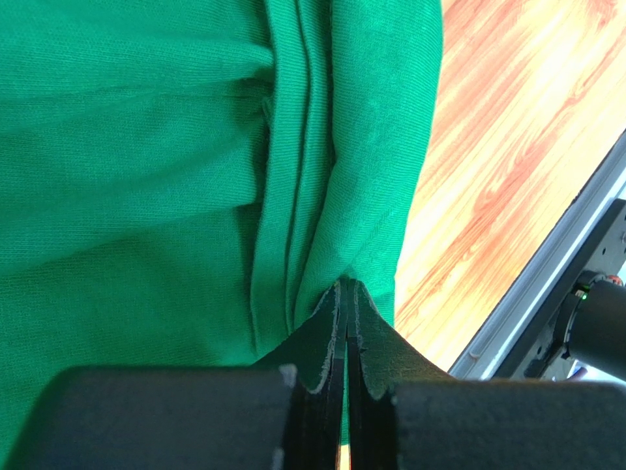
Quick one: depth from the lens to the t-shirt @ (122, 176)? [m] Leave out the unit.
0.101
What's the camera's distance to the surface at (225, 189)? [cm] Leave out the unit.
11.4
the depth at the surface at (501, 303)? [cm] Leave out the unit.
28.9
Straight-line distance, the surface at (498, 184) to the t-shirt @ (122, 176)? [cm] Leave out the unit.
17.9
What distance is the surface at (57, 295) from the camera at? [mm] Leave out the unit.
102
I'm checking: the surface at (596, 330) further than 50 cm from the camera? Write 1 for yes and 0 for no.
0
